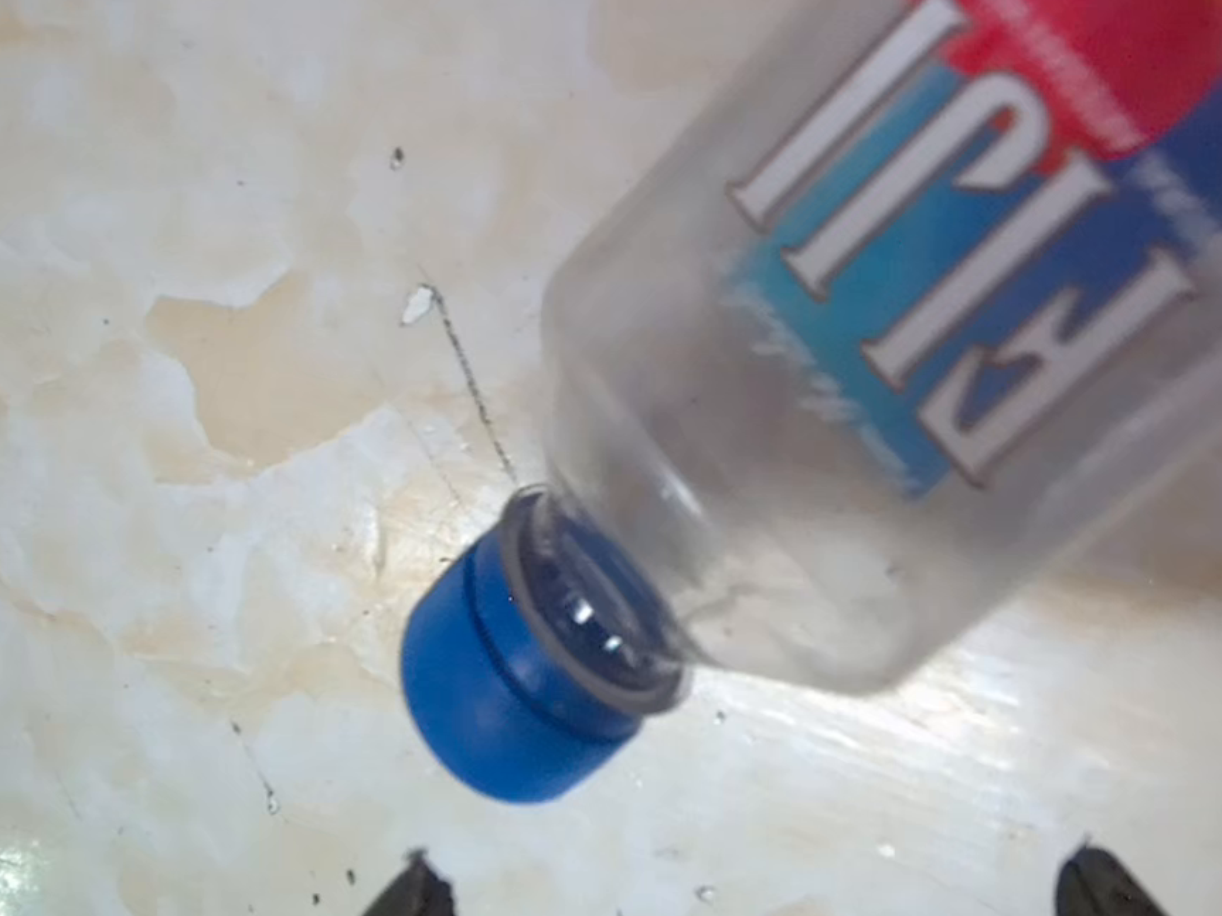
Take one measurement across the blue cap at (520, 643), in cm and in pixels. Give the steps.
Real span ~ 2.8 cm
Endpoints: (454, 562), (611, 756)
Span in the image = sqrt((611 - 454)**2 + (756 - 562)**2) = 250 px
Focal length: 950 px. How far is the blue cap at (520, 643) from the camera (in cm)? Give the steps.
Depth = focal length * real span / span in the image = 950 * 2.8 / 250 = 10.6 cm
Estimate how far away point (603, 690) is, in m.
0.11
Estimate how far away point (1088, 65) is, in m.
0.08
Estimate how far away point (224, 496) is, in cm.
16.2
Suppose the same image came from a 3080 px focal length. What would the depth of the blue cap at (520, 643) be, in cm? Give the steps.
Depth = focal length * real span / span in the image = 3080 * 2.8 / 250 = 34.5 cm
